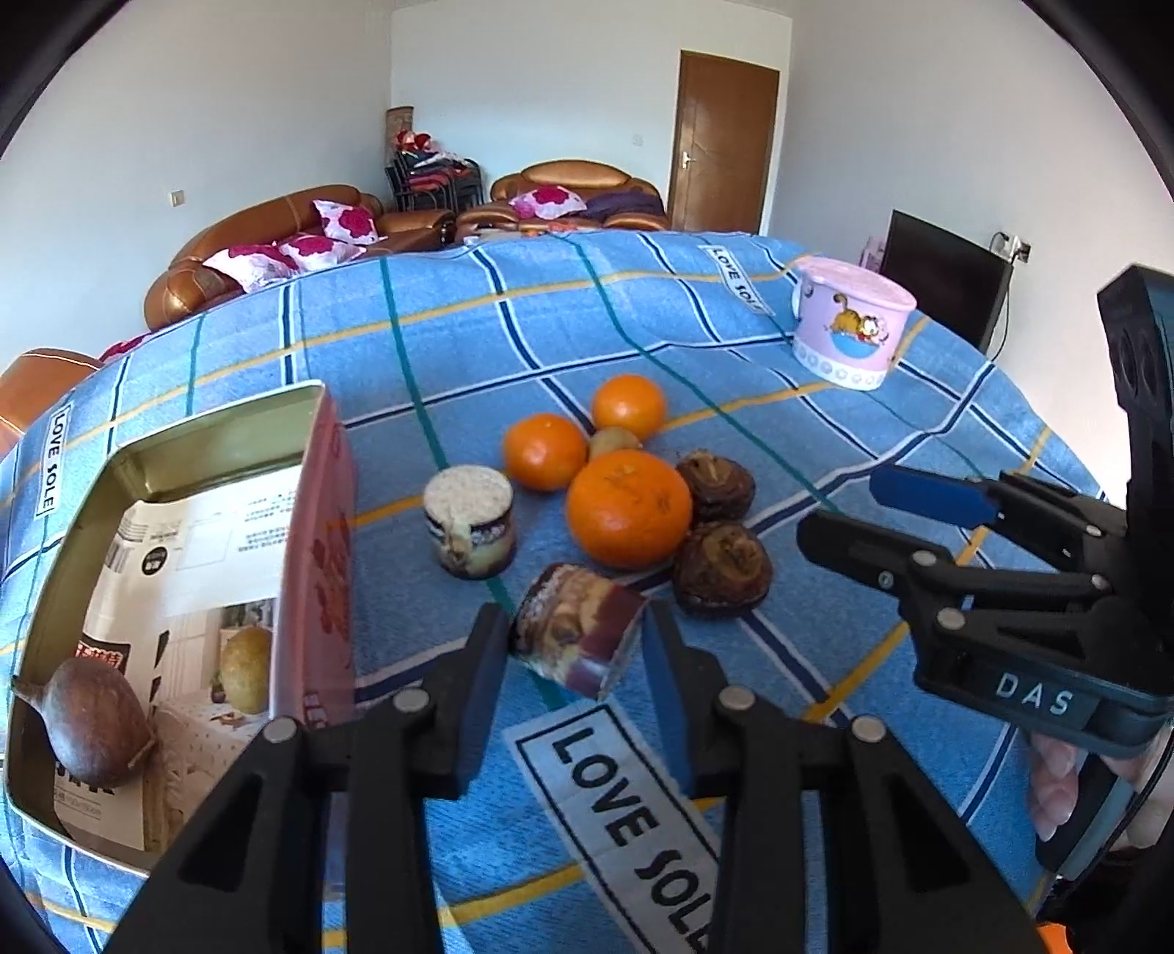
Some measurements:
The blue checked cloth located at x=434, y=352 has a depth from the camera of 274 millimeters.
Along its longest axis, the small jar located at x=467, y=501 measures 42 millimeters.
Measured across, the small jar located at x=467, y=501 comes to 29 millimeters.
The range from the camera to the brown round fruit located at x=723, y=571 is 146 millimeters.
